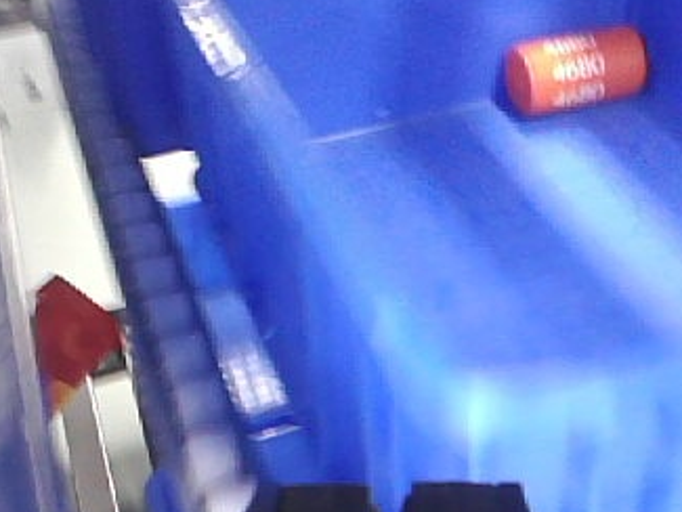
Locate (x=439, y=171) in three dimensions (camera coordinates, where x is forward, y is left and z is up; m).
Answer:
(0.618, -0.059, 0.051)

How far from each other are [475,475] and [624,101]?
0.46m

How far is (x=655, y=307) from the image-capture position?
512mm

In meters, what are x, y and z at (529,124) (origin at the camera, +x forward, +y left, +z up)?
(0.645, -0.118, 0.082)

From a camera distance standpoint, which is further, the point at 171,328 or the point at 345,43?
the point at 345,43

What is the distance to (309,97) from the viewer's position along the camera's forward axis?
2.082ft

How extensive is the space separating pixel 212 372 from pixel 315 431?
0.289ft

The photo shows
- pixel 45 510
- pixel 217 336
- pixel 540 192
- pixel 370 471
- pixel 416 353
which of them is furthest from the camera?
pixel 540 192

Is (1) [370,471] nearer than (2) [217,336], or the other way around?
(1) [370,471]

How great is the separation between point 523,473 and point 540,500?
14 millimetres

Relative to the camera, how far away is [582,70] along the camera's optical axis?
0.64 m

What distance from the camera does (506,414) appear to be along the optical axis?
23.8cm

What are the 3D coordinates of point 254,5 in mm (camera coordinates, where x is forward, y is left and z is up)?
(598, 49, 145)

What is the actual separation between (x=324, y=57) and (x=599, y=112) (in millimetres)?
175

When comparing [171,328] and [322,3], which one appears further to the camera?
[322,3]

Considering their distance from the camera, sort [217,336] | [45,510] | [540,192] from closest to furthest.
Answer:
[45,510], [217,336], [540,192]

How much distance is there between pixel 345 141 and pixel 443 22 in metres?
0.10

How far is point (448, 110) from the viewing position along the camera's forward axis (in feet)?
2.20

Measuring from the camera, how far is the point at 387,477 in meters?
0.31

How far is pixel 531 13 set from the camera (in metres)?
0.65

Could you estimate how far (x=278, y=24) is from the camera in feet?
2.00

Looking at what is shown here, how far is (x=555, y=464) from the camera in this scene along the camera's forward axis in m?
0.25

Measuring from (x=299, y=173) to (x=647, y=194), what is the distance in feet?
1.01
